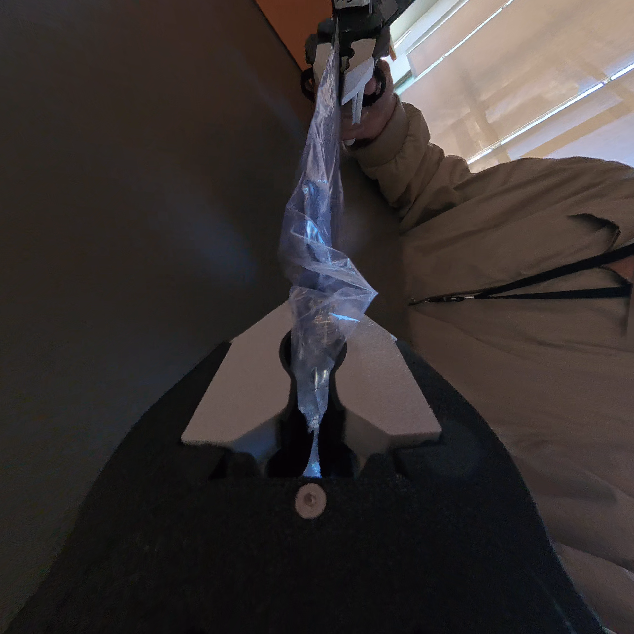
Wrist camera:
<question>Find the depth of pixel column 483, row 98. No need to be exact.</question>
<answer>Approximately 285 cm.</answer>
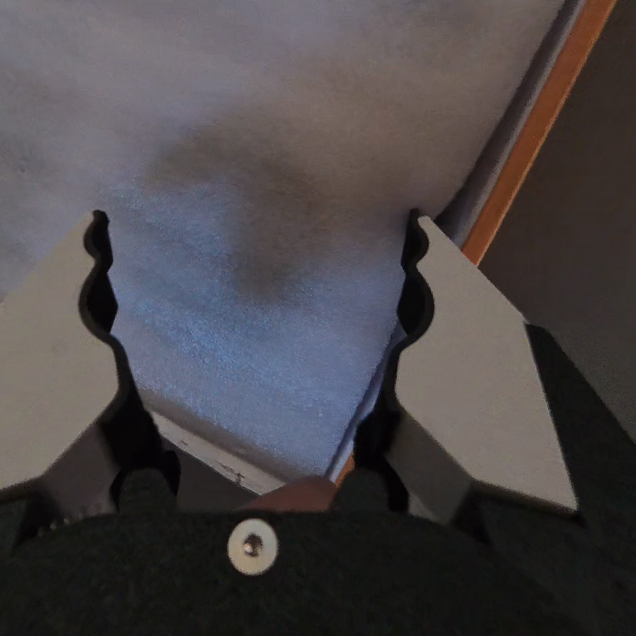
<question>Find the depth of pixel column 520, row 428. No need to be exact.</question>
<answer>Approximately 8 cm.</answer>
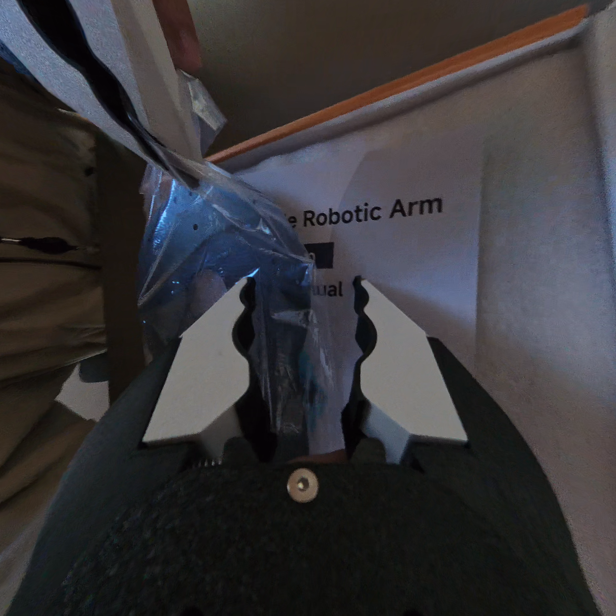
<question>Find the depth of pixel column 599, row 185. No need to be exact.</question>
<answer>Approximately 11 cm.</answer>
